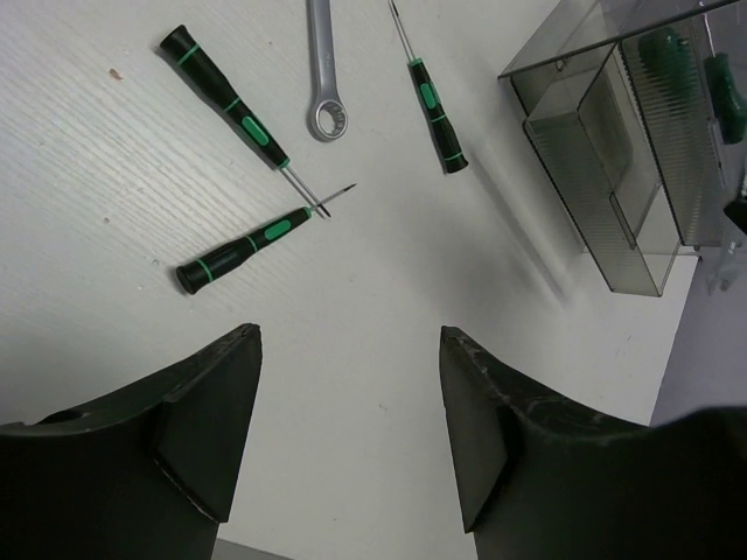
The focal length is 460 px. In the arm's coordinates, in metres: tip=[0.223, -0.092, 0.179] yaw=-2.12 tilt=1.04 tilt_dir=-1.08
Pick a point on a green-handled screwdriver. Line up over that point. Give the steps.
Green-handled screwdriver: pixel (203, 271)
Spot straight below the gripper: (178, 301)
Offset right in the picture: about 0.010 m
Offset up in the picture: about 0.019 m
Picture right, in the arm's axes = (cos(yaw), sin(yaw)) = (cos(-2.12), sin(-2.12)) = (-0.522, -0.853)
Picture up, in the arm's axes = (-sin(yaw), cos(yaw)) = (0.853, -0.522)
Move = offset right * picture right + offset up * picture up = 0.010 * (-0.522, -0.853) + 0.019 * (0.853, -0.522) = (0.011, -0.018) m
New position = tip + move = (0.223, -0.092) + (0.011, -0.018) = (0.234, -0.110) m
Length of the move = sqrt(0.011^2 + (-0.018)^2) = 0.021 m
Lined up before the move (within 0.02 m)? 0.021 >= 0.02, so no
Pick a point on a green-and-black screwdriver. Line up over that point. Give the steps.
Green-and-black screwdriver: pixel (182, 49)
Spot straight below the gripper: (178, 301)
Offset right in the picture: about -0.002 m
Offset up in the picture: about 0.143 m
Picture right, in the arm's axes = (cos(yaw), sin(yaw)) = (cos(-2.12), sin(-2.12)) = (-0.522, -0.853)
Picture up, in the arm's axes = (-sin(yaw), cos(yaw)) = (0.853, -0.522)
Move = offset right * picture right + offset up * picture up = -0.002 * (-0.522, -0.853) + 0.143 * (0.853, -0.522) = (0.123, -0.073) m
New position = tip + move = (0.223, -0.092) + (0.123, -0.073) = (0.346, -0.165) m
Length of the move = sqrt(0.123^2 + (-0.073)^2) = 0.143 m
Lined up before the move (within 0.02 m)? 0.143 >= 0.02, so no
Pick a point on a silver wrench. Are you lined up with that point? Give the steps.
Silver wrench: pixel (328, 102)
Spot straight below the gripper: (178, 301)
Offset right in the picture: about 0.100 m
Offset up in the picture: about 0.136 m
Picture right, in the arm's axes = (cos(yaw), sin(yaw)) = (cos(-2.12), sin(-2.12)) = (-0.522, -0.853)
Picture up, in the arm's axes = (-sin(yaw), cos(yaw)) = (0.853, -0.522)
Move = offset right * picture right + offset up * picture up = 0.100 * (-0.522, -0.853) + 0.136 * (0.853, -0.522) = (0.064, -0.156) m
New position = tip + move = (0.223, -0.092) + (0.064, -0.156) = (0.287, -0.248) m
Length of the move = sqrt(0.064^2 + (-0.156)^2) = 0.169 m
Lined up (within 0.02 m)? 0.169 >= 0.02, so no
